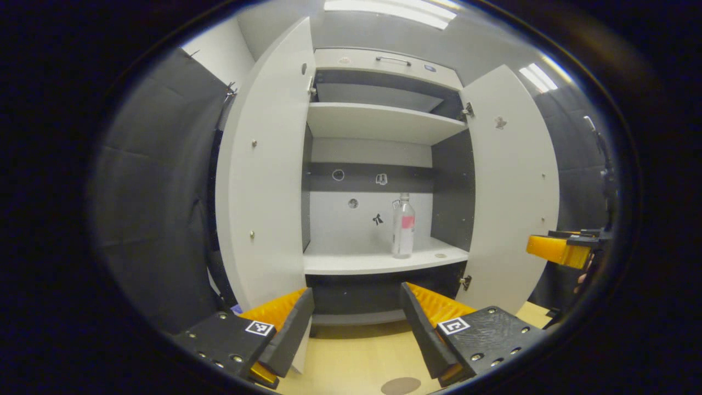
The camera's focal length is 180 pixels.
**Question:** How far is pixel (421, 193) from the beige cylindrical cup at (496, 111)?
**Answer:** This image doesn't seem to have a beige cylindrical cup in it.

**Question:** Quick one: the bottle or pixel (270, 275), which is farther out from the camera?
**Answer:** the bottle

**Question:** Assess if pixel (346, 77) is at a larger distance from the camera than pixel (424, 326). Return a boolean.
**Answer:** true

